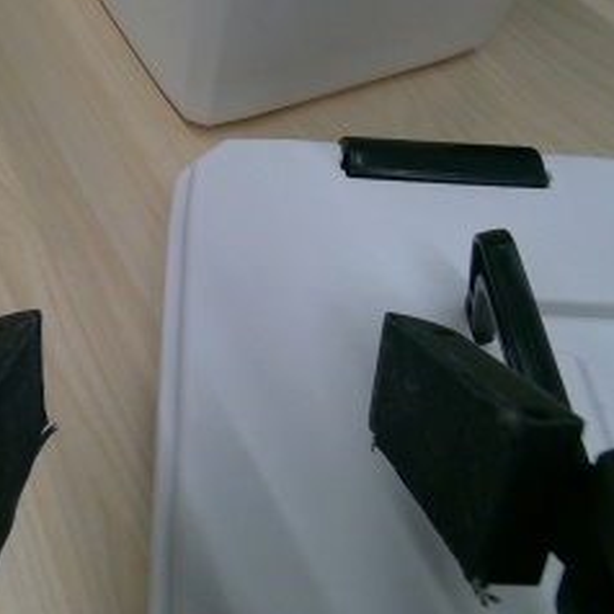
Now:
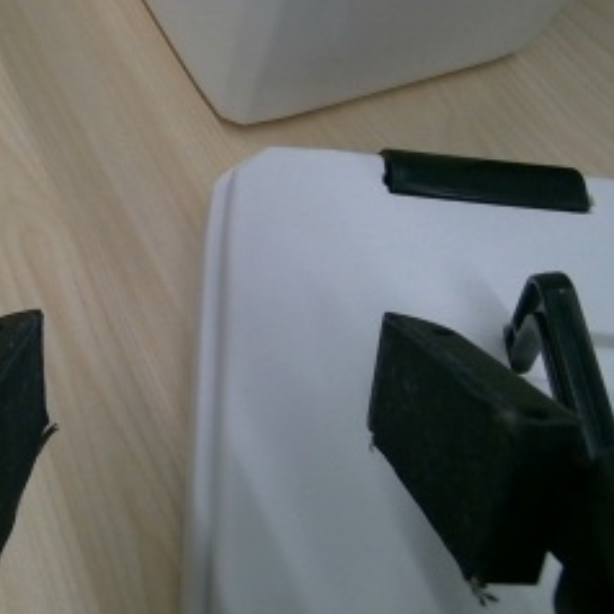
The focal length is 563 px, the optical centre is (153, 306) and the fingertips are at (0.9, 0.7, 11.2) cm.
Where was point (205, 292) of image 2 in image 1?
[168, 282]
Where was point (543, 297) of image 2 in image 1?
[485, 254]
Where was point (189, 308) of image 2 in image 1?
[156, 301]
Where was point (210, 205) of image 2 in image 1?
[173, 198]
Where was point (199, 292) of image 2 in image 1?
[164, 283]
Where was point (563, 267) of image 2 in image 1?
[508, 227]
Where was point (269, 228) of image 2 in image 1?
[229, 215]
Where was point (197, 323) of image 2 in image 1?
[161, 313]
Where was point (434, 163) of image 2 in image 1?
[392, 148]
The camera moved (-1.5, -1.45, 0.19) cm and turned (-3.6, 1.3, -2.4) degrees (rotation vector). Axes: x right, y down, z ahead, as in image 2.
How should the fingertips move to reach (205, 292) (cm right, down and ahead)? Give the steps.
Same point in image 1: (168, 282)
Lens distortion: small
Without the rotation = (168, 282) rotated by (3.6, -1.3, 2.4) degrees = (157, 247)
Shift in x = 157 − 205 = -48 px
Pixels from centre = 157 − 153 = 4 px
Depth = (focal length × move right − pixels from centre × move ahead) ÷ shift = (563 × (-1.5) − 4 × 0.19) ÷ (-48) = (-844.5 − 0.76) ÷ (-48) = -845.26 ÷ (-48) = 17.6 cm
Right of the camera = (x − centre x) × depth ÷ focal length = (205 − 153) × 17.6 ÷ 563 = 1.6 cm
Down from the camera = (y − centre y) × depth ÷ focal length = (292 − 306) × 17.6 ÷ 563 = -0.4 cm
From the fingertips = (right, down, depth) − fingertips = (1.6, -0.4, 17.6) − (0.9, 0.7, 11.2) = (0.7, -1.1, 6.4) cm
Between the fingers? no
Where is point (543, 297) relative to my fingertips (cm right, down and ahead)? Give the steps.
Same point in image 1: (485, 254)
Lens distortion: small
Without the rotation = (485, 254) rotated by (3.6, -1.3, 2.4) degrees = (473, 233)
Shift in x = 473 − 543 = -70 px
Pixels from centre = 473 − 153 = 320 px
Depth = (focal length × move right − pixels from centre × move ahead) ÷ shift = (563 × (-1.5) − 320 × 0.19) ÷ (-70) = (-844.5 − 60.8) ÷ (-70) = -905.3 ÷ (-70) = 12.9 cm
Right of the camera = (x − centre x) × depth ÷ focal length = (543 − 153) × 12.9 ÷ 563 = 8.9 cm
Down from the camera = (y − centre y) × depth ÷ focal length = (297 − 306) × 12.9 ÷ 563 = -0.2 cm
From the fingertips = (right, down, depth) − fingertips = (8.9, -0.2, 12.9) − (0.9, 0.7, 11.2) = (8.0, -0.9, 1.7) cm
Between the fingers? no
